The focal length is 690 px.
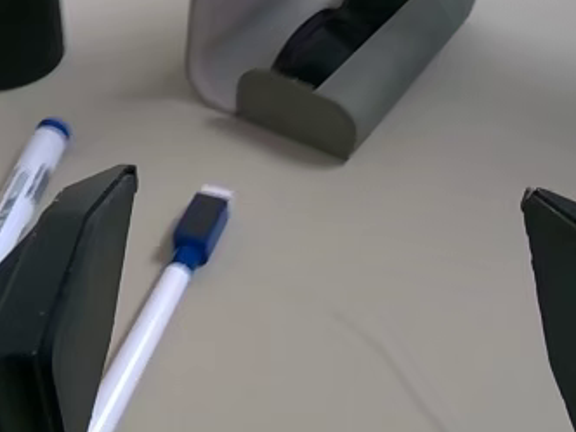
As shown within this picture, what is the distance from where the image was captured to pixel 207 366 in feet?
0.730

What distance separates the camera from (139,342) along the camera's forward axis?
21.2 cm

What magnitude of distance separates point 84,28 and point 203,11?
0.329ft

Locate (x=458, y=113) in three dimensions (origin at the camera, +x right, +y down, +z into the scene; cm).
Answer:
(8.1, -4.9, 32.5)

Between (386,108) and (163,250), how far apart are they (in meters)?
0.119

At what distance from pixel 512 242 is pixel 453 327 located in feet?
0.166

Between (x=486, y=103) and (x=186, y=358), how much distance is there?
7.74 inches

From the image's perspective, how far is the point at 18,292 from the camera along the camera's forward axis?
0.282 feet

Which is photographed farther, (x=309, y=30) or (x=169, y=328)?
(x=309, y=30)

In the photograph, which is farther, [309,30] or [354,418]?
[309,30]

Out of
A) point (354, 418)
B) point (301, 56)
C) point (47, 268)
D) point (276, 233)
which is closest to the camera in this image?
point (47, 268)

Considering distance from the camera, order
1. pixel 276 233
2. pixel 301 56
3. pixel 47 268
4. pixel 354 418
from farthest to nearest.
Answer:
pixel 301 56, pixel 276 233, pixel 354 418, pixel 47 268

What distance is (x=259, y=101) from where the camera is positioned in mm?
294

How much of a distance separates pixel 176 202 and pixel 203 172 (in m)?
0.020

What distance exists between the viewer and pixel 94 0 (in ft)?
1.246

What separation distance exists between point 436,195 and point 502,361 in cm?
7.9

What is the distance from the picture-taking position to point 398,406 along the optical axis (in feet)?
0.707

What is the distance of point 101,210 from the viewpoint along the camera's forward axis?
10.4cm

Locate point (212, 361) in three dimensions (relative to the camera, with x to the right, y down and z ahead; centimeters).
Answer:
(-2.5, 4.7, 22.4)

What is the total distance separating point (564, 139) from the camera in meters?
0.316

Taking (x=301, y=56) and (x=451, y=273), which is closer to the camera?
(x=451, y=273)

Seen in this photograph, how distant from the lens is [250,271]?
249 mm

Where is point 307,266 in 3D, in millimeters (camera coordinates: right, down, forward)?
(7, 18, 252)
